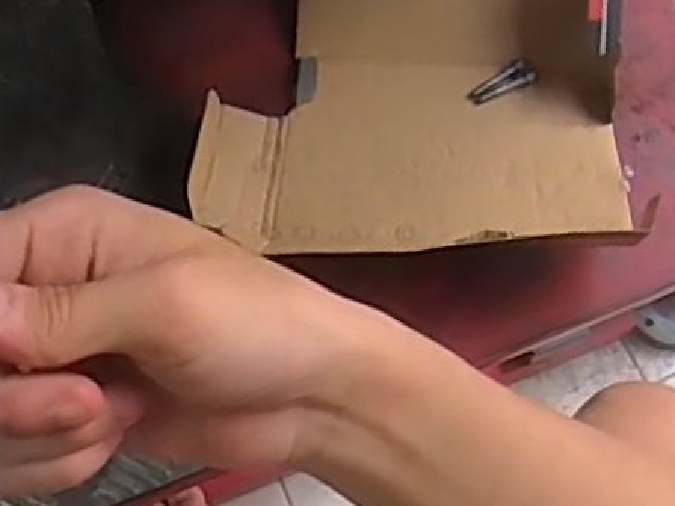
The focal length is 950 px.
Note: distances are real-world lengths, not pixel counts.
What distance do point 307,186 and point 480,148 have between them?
0.112 meters

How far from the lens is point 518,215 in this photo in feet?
1.826

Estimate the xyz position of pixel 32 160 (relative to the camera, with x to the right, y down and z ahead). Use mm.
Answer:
(-190, -58, 601)

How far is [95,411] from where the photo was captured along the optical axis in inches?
9.45

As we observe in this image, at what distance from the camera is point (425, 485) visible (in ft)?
1.013

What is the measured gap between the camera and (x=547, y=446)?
0.330 meters

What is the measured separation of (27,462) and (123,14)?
461 mm

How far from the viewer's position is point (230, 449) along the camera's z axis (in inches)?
11.19

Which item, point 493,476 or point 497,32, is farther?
point 497,32

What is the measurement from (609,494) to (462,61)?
1.157ft

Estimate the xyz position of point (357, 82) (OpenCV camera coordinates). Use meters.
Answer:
(0.013, -0.113, 0.621)

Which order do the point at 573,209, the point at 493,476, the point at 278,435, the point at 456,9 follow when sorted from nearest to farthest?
the point at 278,435 < the point at 493,476 < the point at 573,209 < the point at 456,9

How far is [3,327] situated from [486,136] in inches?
16.45

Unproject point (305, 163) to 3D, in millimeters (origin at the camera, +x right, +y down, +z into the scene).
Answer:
(-20, -56, 591)

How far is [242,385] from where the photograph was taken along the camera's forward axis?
0.828 ft

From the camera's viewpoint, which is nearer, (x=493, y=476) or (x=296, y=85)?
(x=493, y=476)

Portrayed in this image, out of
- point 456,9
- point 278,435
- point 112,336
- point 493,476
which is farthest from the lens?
point 456,9

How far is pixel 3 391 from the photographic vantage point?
0.233m

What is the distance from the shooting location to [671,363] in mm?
997

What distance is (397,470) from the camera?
303 millimetres

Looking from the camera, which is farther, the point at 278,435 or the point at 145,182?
the point at 145,182

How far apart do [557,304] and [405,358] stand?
1.038ft

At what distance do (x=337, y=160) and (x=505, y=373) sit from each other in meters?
0.425
